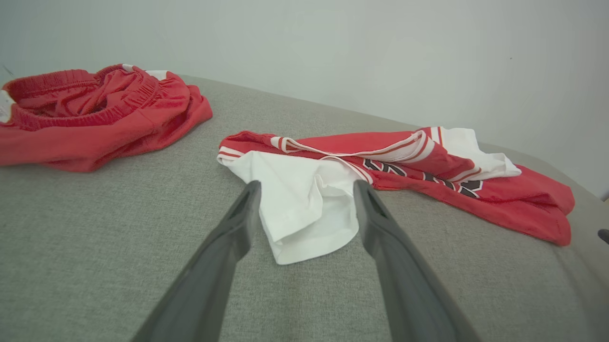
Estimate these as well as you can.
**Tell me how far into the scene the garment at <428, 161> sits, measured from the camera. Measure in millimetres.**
253 mm

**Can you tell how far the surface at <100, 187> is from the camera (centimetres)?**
18.6 cm

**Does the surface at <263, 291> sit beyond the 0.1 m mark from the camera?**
yes

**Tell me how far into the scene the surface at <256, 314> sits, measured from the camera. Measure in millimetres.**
144 mm

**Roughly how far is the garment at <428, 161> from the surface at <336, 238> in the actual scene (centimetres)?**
14.1 cm

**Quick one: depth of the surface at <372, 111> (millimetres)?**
726 mm

